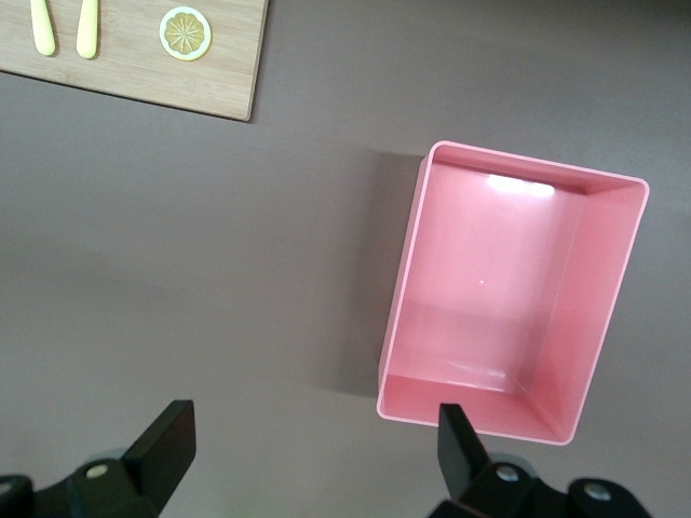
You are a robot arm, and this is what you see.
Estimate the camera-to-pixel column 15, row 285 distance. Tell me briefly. About 56 cm from the camera.
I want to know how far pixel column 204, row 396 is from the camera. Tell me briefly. Looks like 59 cm.
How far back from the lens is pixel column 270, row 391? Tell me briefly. Roughly 59 cm.
